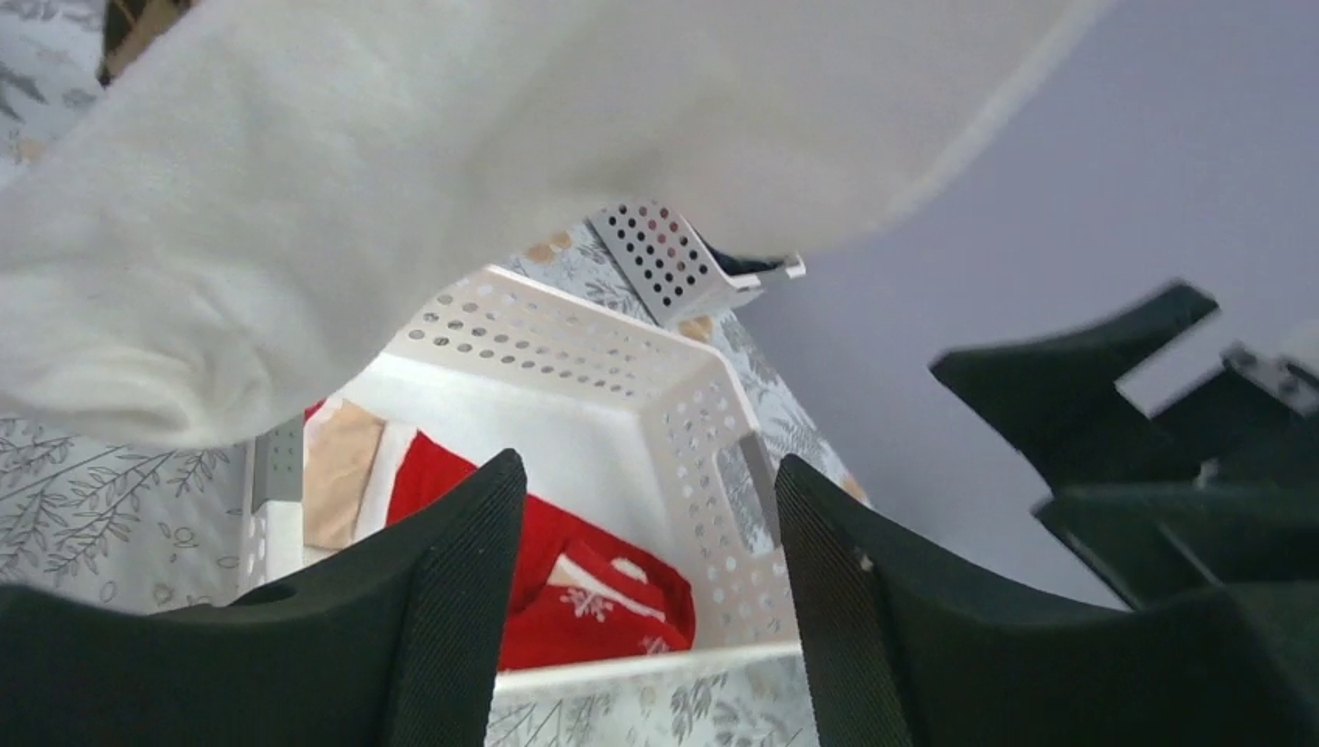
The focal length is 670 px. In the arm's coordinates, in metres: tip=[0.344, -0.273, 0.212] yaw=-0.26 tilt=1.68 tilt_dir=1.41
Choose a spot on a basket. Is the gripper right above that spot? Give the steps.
Basket: at (520, 369)
Where the gripper would land: (288, 728)
Error right in the picture ≈ 0.047 m
Error up in the picture ≈ 0.224 m
Picture right, in the arm's axes = (cos(yaw), sin(yaw)) = (cos(-0.26), sin(-0.26)) = (0.966, -0.257)
Picture up, in the arm's axes = (-sin(yaw), cos(yaw)) = (0.257, 0.966)
Move = error right · picture right + error up · picture up = 0.047 · (0.966, -0.257) + 0.224 · (0.257, 0.966) = (0.103, 0.204) m
Goal = tip + move = (0.344, -0.273) + (0.103, 0.204) = (0.447, -0.069) m
Length of the move = √(0.103² + 0.204²) = 0.229 m
Lined up (within 0.02 m)? 0.229 ≥ 0.02, so no
